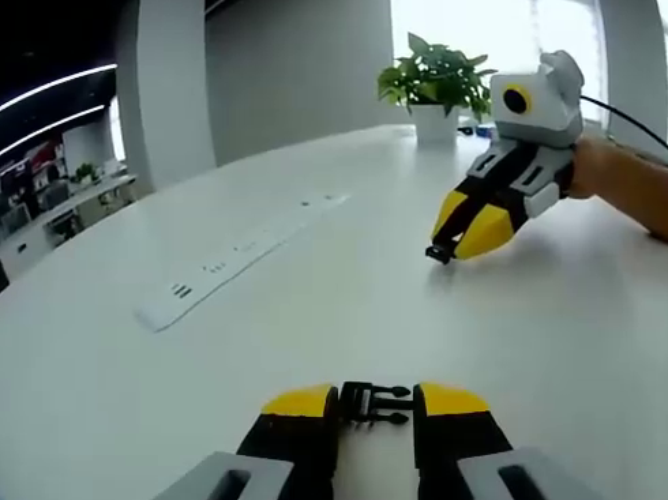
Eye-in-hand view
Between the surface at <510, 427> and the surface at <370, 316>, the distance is 11 cm.
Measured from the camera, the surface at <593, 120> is 135 cm away.
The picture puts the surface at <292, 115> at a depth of 257 cm.
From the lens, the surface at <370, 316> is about 18 cm away.
